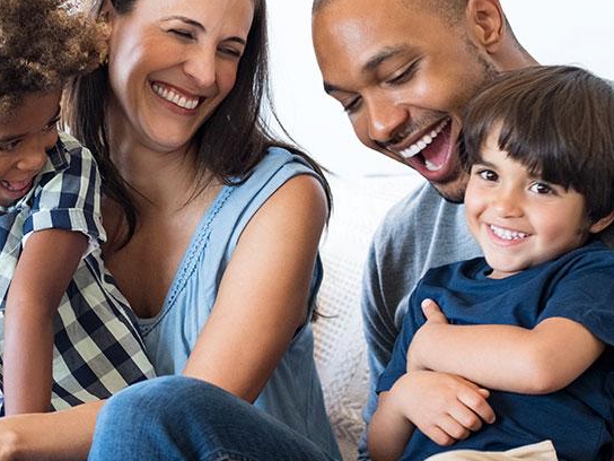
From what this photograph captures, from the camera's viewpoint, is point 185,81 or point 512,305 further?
point 185,81

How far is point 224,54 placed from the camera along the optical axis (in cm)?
171

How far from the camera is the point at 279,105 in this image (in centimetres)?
266

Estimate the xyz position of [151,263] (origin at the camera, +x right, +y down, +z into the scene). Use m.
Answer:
(-0.19, 0.04, 1.76)

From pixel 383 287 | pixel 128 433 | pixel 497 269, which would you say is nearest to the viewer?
pixel 128 433

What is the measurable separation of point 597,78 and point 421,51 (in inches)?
10.2

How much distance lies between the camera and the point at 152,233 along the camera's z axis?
1.77 metres

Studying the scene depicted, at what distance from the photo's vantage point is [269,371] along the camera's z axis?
5.09 feet

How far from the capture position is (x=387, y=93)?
1655mm

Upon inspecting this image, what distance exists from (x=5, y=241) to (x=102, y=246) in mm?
190

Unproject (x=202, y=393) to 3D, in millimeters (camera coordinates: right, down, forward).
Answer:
(-87, 136, 1232)

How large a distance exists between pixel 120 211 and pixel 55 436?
43 centimetres

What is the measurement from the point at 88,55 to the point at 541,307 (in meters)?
0.57

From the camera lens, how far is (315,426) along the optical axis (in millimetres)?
1754

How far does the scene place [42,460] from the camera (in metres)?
1.37

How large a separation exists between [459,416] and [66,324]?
20.1 inches

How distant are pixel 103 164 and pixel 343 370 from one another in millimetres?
431

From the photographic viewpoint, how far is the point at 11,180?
5.06 ft

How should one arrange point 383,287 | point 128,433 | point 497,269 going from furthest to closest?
1. point 383,287
2. point 497,269
3. point 128,433

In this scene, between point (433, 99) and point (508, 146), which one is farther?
point (433, 99)

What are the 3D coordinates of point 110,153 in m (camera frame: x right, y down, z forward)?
(-0.24, -0.09, 1.80)

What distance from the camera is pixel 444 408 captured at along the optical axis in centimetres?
133
